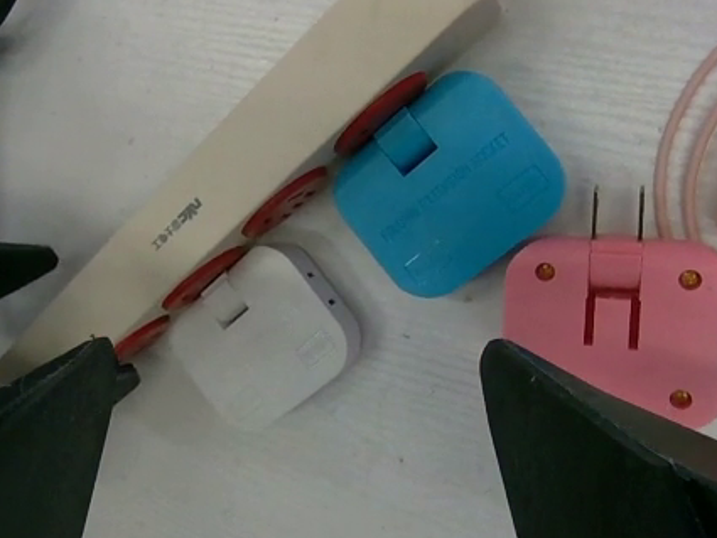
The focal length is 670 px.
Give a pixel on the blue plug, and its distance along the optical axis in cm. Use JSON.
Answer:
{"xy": [451, 186], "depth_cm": 21.5}

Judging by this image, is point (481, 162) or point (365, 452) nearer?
point (481, 162)

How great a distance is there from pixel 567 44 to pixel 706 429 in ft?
0.43

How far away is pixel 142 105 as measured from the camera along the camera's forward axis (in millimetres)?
272

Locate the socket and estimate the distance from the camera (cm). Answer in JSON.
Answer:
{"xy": [257, 140], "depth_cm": 20.6}

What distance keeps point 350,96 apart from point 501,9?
66 mm

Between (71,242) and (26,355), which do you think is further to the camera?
(71,242)

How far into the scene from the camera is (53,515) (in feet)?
0.36

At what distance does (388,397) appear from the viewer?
9.94 inches

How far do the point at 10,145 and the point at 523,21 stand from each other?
0.23 meters

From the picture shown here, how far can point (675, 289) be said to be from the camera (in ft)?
0.65

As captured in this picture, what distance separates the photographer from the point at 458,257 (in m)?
0.22

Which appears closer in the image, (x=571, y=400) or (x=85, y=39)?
(x=571, y=400)

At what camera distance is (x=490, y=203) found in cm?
21.3

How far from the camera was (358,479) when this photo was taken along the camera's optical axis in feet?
0.86

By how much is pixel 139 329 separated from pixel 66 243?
8.3cm

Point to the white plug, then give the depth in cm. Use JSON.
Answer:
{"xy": [265, 334], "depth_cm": 24.9}

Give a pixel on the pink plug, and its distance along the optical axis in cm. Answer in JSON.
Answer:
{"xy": [614, 321], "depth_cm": 20.6}

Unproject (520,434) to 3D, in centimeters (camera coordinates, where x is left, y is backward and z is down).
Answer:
(-3.0, -12.6, 3.1)

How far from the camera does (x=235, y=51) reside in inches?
10.04

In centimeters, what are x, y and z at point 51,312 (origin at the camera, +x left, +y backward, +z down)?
(11.7, -24.3, 1.7)
